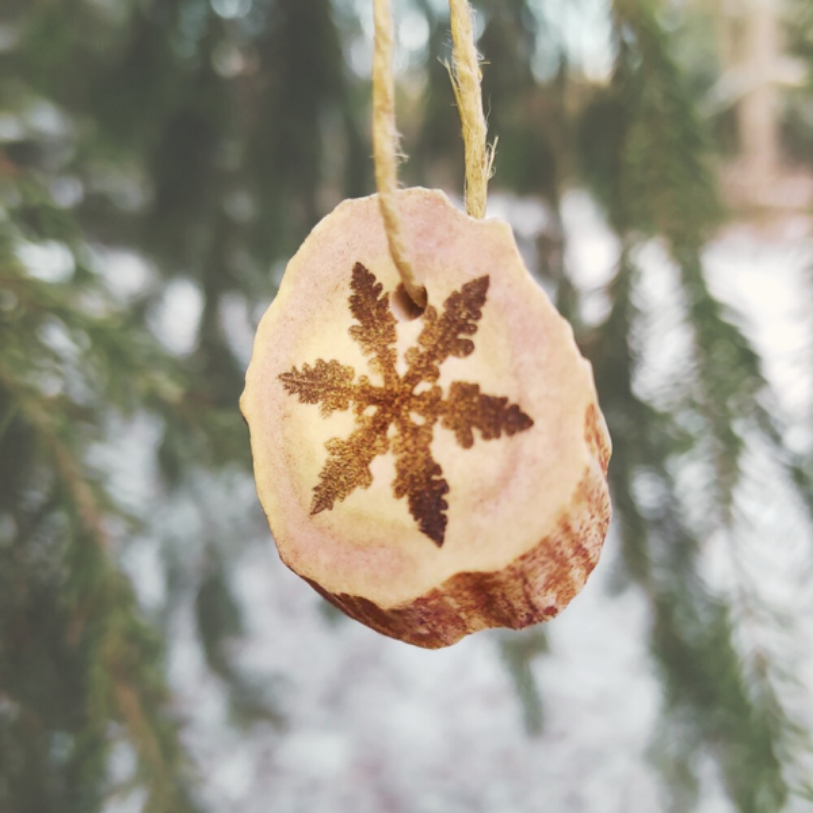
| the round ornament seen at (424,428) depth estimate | 12 centimeters. |
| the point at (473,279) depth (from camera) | 12 centimeters. |
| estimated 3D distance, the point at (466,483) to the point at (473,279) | 2 centimeters. |
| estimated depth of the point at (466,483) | 12 centimeters. |
